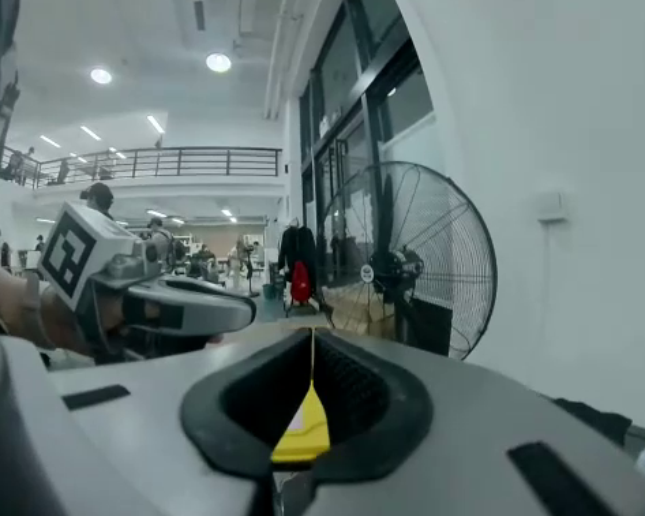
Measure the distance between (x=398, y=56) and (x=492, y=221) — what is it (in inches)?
58.01

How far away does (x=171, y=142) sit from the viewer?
377.9cm

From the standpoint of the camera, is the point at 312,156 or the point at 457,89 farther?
the point at 312,156

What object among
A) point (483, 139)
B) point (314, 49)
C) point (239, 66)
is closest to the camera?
point (483, 139)

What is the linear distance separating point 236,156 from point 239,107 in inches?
52.89

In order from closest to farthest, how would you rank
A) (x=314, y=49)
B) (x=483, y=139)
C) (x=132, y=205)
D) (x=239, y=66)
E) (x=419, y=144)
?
(x=483, y=139) → (x=419, y=144) → (x=314, y=49) → (x=239, y=66) → (x=132, y=205)

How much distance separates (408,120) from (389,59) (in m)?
0.530

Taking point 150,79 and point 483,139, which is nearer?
point 483,139

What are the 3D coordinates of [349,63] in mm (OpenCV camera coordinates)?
(373, -2428, 1916)

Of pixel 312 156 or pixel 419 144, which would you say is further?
pixel 312 156

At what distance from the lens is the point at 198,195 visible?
13.676ft

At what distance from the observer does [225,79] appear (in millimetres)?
3222

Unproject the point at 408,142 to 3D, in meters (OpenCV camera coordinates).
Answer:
(0.665, -0.860, 1.353)

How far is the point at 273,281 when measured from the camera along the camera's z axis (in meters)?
4.293

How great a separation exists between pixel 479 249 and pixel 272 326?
2.729 meters

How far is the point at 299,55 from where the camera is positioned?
103.04 inches

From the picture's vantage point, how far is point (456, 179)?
70.4cm

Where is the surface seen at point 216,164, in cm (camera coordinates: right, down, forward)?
(-253.4, -217.0, 420.6)

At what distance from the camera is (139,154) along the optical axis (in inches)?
142.26

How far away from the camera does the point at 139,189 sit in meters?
3.677

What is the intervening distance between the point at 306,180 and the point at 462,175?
3484 mm

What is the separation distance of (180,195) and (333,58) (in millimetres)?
4227

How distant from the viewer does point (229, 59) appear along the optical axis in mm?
2755
